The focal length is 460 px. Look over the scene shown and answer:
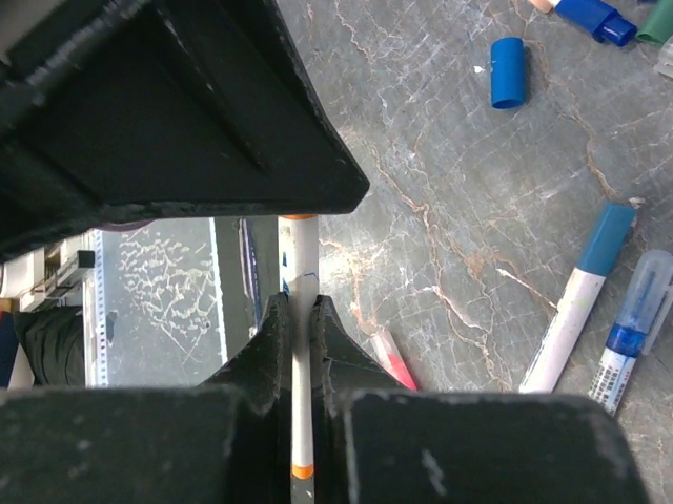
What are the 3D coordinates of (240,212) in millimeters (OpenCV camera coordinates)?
(-24, -10, 110)

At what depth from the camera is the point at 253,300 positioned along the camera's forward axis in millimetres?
388

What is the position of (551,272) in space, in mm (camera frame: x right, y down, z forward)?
(101, 10, 219)

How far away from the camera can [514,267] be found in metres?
0.23

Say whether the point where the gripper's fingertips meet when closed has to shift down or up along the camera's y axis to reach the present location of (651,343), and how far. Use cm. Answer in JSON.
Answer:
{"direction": "down", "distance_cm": 1.9}

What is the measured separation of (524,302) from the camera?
22.8cm

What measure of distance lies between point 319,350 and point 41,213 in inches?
2.36

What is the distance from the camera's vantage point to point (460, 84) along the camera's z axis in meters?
0.26

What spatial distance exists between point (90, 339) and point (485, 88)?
27.83 inches

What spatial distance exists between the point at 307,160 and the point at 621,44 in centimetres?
16.1

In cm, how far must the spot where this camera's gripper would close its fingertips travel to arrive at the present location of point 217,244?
30.6

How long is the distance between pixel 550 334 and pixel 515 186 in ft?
0.24

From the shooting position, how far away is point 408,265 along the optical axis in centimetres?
27.8

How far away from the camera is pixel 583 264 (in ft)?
0.66

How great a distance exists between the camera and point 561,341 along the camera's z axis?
20.6 centimetres

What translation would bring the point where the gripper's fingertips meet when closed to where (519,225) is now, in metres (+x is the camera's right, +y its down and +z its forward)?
(0.101, -0.031, 0.082)

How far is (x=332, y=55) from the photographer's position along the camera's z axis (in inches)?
13.11

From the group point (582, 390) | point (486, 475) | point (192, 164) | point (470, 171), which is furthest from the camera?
point (470, 171)

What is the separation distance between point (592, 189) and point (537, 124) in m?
0.04

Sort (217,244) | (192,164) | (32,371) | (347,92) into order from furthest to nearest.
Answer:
(32,371), (217,244), (347,92), (192,164)

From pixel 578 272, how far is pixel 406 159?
4.79 inches

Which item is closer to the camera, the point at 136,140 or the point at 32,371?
the point at 136,140

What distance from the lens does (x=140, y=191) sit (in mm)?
91

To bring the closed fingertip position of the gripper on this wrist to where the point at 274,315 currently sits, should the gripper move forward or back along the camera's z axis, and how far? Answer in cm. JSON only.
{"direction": "back", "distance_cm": 2.9}

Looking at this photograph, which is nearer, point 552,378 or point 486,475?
point 486,475

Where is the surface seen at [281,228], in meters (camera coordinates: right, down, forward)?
(-0.017, -0.007, 0.139)

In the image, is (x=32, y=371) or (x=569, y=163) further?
(x=32, y=371)
